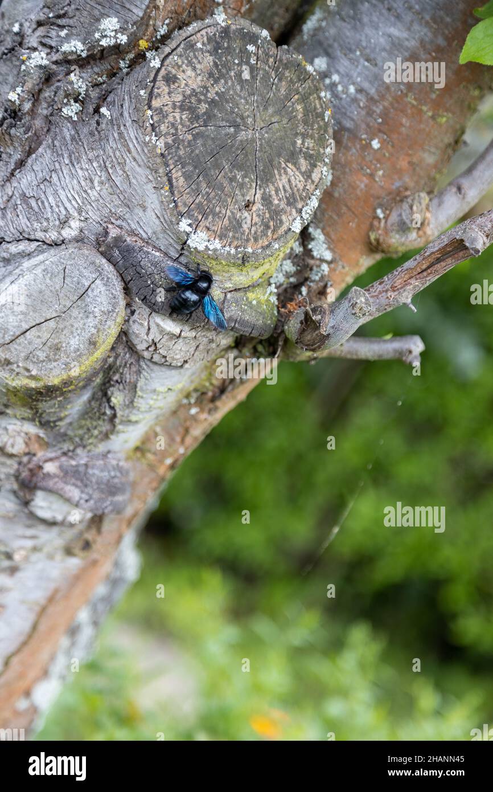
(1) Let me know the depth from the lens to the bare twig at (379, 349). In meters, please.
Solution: about 0.621 m
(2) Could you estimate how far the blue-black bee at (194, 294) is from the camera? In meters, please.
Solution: about 0.533 m
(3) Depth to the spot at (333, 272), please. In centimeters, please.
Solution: about 61.9 cm
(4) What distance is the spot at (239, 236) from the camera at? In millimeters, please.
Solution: about 527 mm
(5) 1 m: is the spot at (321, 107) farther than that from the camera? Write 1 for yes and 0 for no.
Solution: 0
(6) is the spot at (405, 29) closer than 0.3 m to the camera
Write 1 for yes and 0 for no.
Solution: 0
